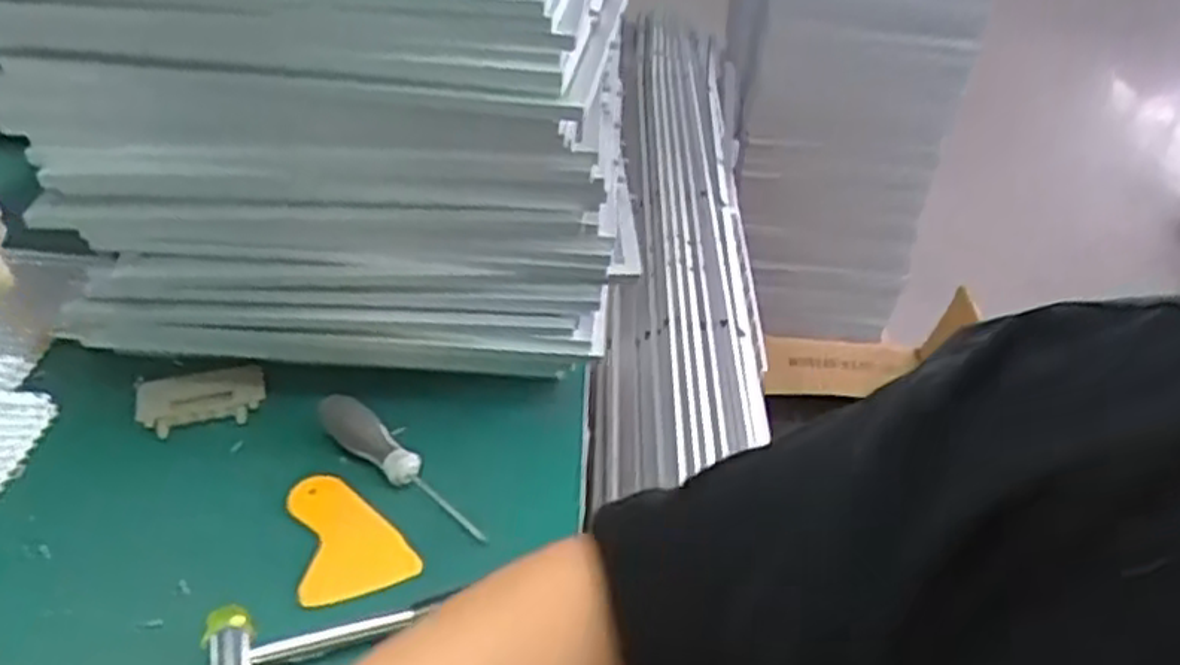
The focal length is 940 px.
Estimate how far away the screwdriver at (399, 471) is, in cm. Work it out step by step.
Edge pixels: (321, 399), (487, 538)
Actual size across the view ~ 14.5 cm
Size in pixels = sqrt((487 - 321)**2 + (538 - 399)**2) = 217 px
Depth = focal length * actual size / size in pixels = 940 * 14.5 / 217 = 62.8 cm
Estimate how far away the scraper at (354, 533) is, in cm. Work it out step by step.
Edge pixels: (290, 488), (421, 573)
Actual size across the view ~ 9.9 cm
Size in pixels = sqrt((421 - 290)**2 + (573 - 488)**2) = 156 px
Depth = focal length * actual size / size in pixels = 940 * 9.9 / 156 = 59.7 cm
